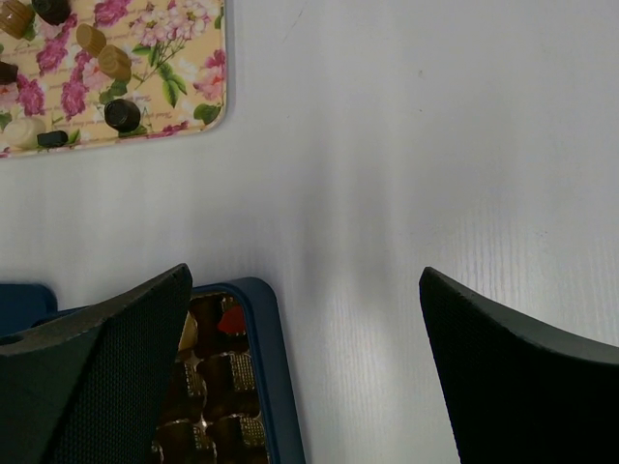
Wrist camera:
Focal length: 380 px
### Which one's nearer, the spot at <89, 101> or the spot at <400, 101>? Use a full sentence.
Of the two, the spot at <89, 101> and the spot at <400, 101>, the one nearest the camera is the spot at <400, 101>.

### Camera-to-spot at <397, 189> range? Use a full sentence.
The spot at <397, 189> lies at roughly 11.2 inches from the camera.

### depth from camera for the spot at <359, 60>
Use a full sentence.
The spot at <359, 60> is at a depth of 11.5 inches.

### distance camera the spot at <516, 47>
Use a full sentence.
In this image, the depth of the spot at <516, 47> is roughly 10.6 inches.

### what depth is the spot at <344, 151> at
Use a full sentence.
The spot at <344, 151> sits 11.5 inches from the camera.

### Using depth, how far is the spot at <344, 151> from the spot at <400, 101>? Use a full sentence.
The real-world distance between the spot at <344, 151> and the spot at <400, 101> is approximately 2.2 inches.

